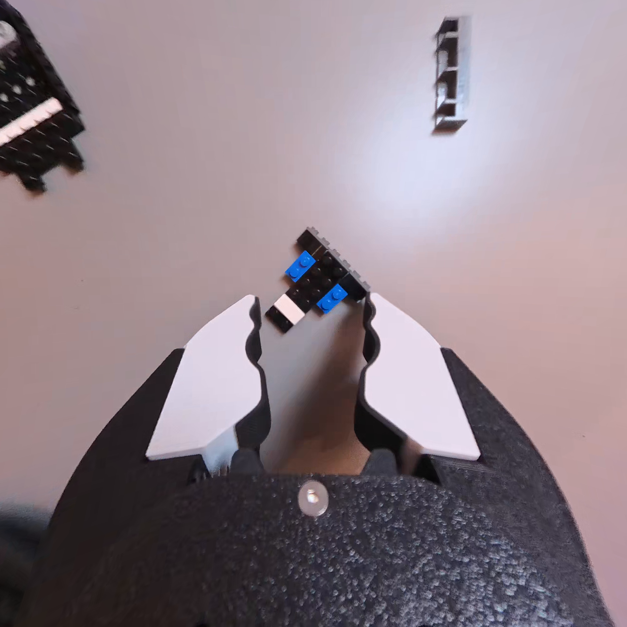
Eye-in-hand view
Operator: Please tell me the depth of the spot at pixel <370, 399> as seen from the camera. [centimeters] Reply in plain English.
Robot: The spot at pixel <370, 399> is at a depth of 7.3 centimeters.
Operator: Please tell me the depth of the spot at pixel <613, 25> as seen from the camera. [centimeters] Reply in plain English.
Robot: The spot at pixel <613, 25> is at a depth of 13.7 centimeters.
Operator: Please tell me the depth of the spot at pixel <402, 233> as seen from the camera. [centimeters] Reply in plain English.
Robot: The spot at pixel <402, 233> is at a depth of 14.7 centimeters.
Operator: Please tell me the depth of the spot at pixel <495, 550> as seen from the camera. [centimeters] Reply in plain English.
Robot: The spot at pixel <495, 550> is at a depth of 4.3 centimeters.
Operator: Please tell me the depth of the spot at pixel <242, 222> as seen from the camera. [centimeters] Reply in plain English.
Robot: The spot at pixel <242, 222> is at a depth of 14.6 centimeters.
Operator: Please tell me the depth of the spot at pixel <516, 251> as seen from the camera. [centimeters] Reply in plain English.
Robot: The spot at pixel <516, 251> is at a depth of 14.9 centimeters.
